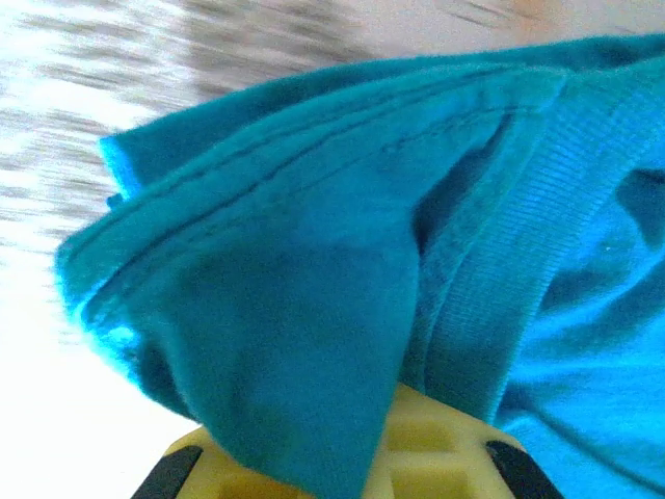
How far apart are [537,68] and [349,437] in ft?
0.266

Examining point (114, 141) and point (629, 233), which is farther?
point (629, 233)

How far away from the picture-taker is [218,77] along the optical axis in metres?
0.078

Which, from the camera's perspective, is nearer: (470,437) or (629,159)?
(470,437)

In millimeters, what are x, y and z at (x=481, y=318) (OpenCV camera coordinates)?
(33, 16, 93)

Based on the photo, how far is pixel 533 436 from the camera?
0.375ft

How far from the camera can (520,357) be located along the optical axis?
0.103 meters

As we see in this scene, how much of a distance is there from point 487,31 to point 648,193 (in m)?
0.056

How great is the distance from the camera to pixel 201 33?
7.6 centimetres

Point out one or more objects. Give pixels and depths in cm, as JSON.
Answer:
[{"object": "flower-patterned tabletop", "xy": [209, 43], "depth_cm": 7.6}]

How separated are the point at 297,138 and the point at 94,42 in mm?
42

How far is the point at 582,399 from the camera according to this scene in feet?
0.376

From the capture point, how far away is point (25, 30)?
71 mm

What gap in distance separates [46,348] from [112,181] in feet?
0.132

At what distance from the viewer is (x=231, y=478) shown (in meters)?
0.058

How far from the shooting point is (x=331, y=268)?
76 mm

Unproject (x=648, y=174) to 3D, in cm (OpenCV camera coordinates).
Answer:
(7.5, -1.8, 9.6)
